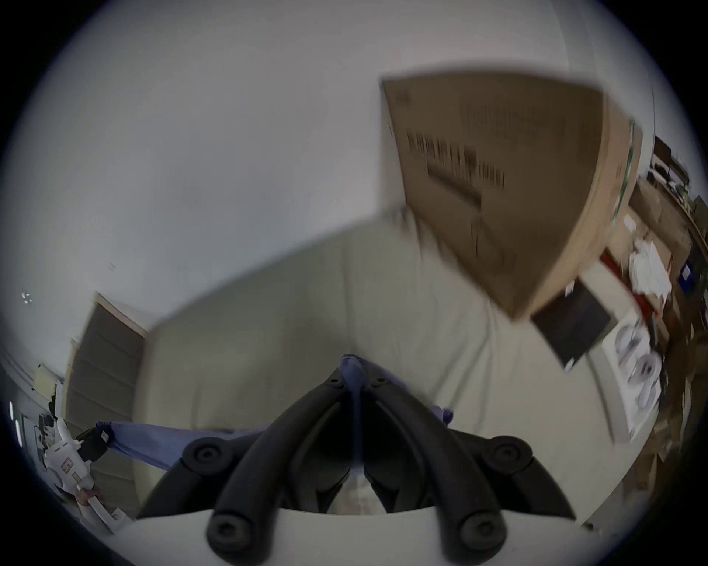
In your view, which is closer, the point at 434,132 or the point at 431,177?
the point at 434,132

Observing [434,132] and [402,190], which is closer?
[434,132]

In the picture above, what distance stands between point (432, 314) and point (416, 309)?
3.9 cm

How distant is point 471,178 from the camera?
355 mm

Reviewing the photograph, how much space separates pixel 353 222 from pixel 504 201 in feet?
1.738

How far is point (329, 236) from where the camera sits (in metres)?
0.724

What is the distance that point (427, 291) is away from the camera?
1.589 ft

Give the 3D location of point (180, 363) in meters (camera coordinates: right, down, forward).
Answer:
(-0.608, 0.280, 0.532)

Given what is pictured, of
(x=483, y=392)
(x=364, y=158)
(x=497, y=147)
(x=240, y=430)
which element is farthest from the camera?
(x=364, y=158)

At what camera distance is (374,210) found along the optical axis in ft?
2.494

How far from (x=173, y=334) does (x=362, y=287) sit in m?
0.800

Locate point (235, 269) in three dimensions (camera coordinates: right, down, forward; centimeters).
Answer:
(-47.0, -5.5, 74.7)

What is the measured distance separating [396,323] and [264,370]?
1.107ft

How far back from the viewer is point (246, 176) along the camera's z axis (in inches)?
20.87

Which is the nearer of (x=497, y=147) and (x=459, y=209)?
(x=497, y=147)

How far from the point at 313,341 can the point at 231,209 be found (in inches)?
19.63

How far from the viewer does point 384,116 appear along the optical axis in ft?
1.695

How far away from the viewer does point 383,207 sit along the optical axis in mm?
758

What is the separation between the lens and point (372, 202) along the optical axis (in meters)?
0.735

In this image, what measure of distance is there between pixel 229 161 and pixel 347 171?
37.5 centimetres

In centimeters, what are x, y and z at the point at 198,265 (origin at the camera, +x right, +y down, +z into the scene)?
(-60.8, -7.2, 67.1)

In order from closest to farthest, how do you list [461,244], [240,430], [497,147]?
[497,147] → [240,430] → [461,244]

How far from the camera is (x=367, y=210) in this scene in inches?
29.67
